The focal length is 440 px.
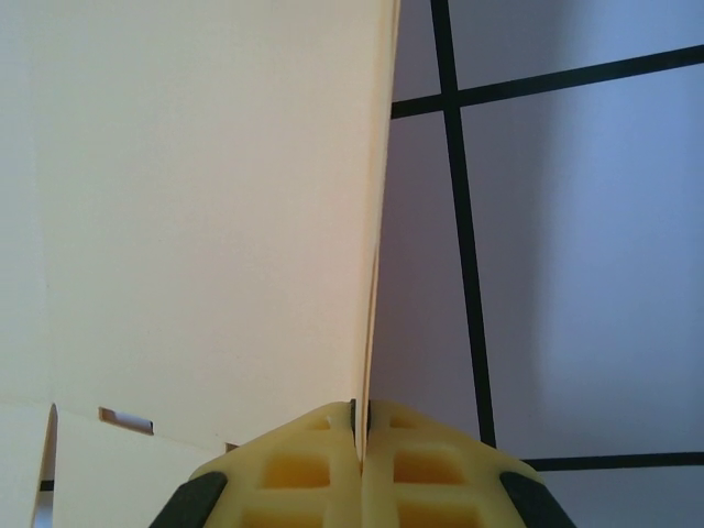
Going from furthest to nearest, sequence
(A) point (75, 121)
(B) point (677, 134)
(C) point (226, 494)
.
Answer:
(A) point (75, 121)
(B) point (677, 134)
(C) point (226, 494)

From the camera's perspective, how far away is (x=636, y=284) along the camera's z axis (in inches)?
4.22

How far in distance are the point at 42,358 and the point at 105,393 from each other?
0.025 m

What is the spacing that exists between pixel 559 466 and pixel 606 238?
0.208 ft

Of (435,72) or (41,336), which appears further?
(41,336)

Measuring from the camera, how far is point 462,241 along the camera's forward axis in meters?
0.112

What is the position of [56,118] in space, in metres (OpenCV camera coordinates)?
(-0.084, -0.043, 0.123)

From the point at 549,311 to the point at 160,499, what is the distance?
13.0cm

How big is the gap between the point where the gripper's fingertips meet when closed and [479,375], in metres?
0.041

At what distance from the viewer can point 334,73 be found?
0.100 m

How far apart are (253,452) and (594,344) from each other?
0.294 feet

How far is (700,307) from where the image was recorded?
0.106 metres

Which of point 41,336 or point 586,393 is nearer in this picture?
point 586,393

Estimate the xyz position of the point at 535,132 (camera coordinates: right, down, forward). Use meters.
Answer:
(0.044, -0.033, 0.104)

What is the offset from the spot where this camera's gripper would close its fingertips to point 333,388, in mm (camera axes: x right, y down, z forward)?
(-7, -3, 20)

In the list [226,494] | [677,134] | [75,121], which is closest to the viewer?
[226,494]

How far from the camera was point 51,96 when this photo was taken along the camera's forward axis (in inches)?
4.80

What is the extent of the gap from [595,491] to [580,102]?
103 mm

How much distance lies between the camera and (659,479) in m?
0.115

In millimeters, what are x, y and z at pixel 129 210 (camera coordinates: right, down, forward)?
(-62, -16, 121)

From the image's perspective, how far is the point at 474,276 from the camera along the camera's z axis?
113mm

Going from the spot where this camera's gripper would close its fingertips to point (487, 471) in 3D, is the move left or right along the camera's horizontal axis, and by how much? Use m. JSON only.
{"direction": "right", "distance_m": 0.018}

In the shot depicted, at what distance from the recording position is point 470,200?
11.0 centimetres

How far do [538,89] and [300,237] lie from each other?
6.7 cm

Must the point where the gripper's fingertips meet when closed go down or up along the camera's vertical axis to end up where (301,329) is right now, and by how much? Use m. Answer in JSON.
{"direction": "up", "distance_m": 0.019}

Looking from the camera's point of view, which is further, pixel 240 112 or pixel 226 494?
pixel 240 112

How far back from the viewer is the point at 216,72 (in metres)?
0.107
